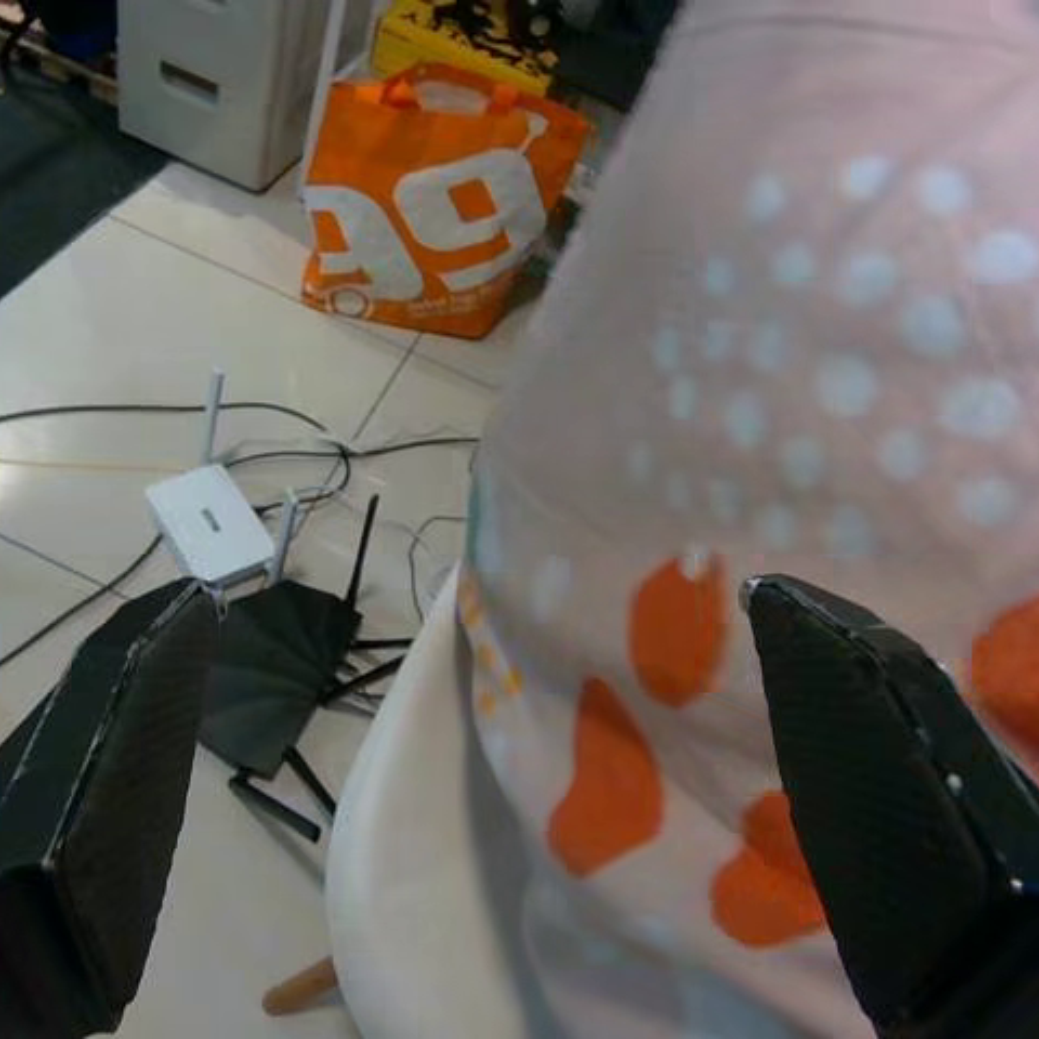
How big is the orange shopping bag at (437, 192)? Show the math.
Actual size: about 34.8 cm
Opposite edges: (402, 326), (469, 73)
Apparent size = sqrt((469 - 402)^2 + (326 - 73)^2) = 262 px
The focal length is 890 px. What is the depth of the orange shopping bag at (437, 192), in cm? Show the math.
Depth = focal length * actual size / apparent size = 890 * 34.8 / 262 = 118.2 cm
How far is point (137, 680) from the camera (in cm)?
8.4
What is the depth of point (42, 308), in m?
1.177
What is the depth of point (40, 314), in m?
1.169
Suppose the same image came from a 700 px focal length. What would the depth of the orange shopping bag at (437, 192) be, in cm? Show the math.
Depth = focal length * actual size / apparent size = 700 * 34.8 / 262 = 93.0 cm
